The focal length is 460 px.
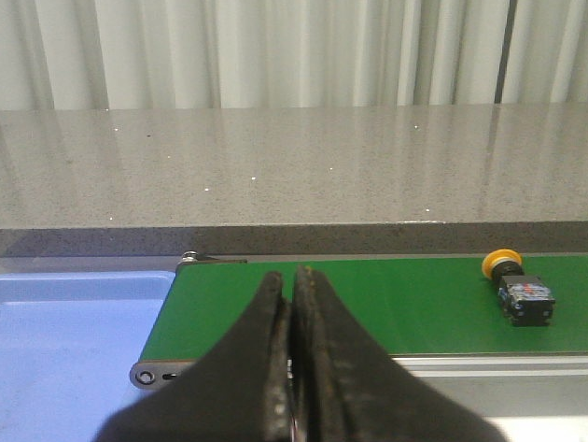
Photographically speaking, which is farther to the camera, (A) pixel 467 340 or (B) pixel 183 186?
(B) pixel 183 186

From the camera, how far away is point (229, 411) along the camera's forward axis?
0.203ft

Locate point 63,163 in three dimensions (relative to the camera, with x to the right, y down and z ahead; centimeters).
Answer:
(-38.8, -9.6, 77.6)

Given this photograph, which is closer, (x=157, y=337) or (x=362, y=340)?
(x=362, y=340)

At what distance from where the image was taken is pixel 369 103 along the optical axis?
1.12 metres

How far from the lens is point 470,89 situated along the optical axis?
3.645 ft

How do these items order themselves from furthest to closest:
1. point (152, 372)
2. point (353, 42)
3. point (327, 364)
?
point (353, 42) → point (152, 372) → point (327, 364)

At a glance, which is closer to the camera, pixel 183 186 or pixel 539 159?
pixel 183 186

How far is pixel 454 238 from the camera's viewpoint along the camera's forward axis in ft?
1.83

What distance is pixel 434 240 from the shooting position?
559mm

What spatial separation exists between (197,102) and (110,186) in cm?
51.9

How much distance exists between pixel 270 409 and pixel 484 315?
41.0 cm

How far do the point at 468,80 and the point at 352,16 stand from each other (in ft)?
1.06

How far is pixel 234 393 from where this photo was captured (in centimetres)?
6.6

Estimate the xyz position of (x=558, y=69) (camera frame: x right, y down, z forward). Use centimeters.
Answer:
(62.7, -35.9, 107.7)

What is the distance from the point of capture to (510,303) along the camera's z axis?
420 mm

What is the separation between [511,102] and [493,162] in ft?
1.56

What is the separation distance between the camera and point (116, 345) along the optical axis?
508 millimetres

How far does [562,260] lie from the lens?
504 mm

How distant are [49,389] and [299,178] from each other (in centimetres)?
40.7

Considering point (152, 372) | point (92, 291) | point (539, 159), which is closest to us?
point (152, 372)

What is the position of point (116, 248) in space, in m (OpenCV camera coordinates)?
(-0.219, 0.033, 0.569)

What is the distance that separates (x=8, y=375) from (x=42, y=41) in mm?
901
